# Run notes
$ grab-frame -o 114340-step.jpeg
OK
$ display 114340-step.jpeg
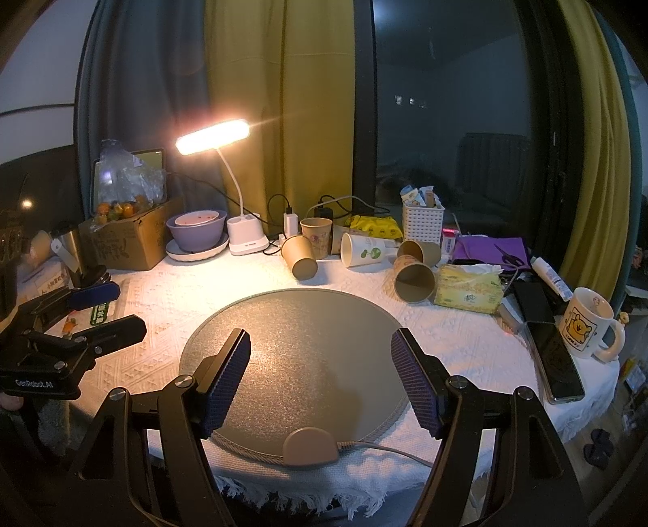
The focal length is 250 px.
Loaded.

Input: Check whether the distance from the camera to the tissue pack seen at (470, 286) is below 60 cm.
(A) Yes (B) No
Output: A
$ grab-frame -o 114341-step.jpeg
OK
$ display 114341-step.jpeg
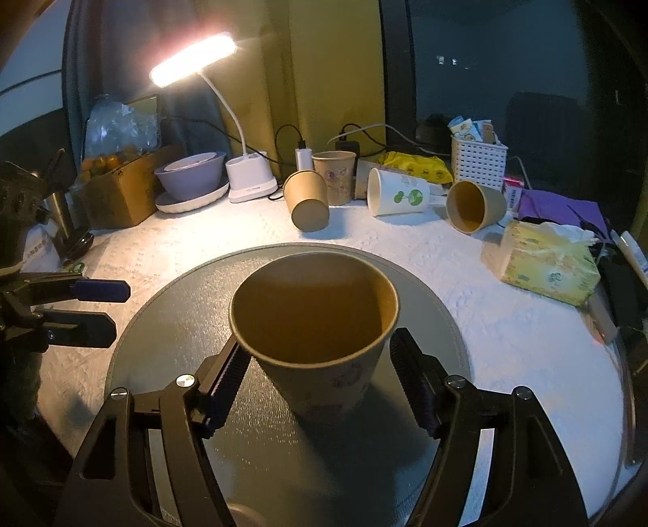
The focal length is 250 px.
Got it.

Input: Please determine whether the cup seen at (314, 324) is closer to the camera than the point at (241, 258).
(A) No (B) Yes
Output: B
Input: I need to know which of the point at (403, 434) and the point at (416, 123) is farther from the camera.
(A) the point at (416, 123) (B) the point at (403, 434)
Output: A
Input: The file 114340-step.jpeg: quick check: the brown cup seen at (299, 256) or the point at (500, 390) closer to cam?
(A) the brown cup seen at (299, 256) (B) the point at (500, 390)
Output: B
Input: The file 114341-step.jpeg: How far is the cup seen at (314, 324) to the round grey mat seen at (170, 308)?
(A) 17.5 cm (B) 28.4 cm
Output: A
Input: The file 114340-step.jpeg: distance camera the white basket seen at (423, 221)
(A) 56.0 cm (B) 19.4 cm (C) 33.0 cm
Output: A
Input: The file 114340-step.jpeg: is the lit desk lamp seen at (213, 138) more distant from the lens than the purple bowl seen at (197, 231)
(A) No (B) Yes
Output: A
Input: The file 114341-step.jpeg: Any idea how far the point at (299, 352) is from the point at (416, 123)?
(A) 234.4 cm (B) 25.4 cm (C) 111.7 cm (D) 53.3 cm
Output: D
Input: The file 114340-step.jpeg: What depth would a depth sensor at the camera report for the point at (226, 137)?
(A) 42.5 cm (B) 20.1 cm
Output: A
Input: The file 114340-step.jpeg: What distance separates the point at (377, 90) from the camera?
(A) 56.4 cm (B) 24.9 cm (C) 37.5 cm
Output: A
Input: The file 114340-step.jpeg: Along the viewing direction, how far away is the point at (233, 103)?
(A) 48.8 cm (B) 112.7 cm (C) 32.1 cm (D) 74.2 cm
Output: A
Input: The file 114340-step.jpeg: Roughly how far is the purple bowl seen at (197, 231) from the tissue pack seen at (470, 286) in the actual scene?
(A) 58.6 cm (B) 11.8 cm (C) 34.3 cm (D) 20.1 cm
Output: A
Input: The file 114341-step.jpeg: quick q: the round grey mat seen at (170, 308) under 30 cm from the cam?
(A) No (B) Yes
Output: B
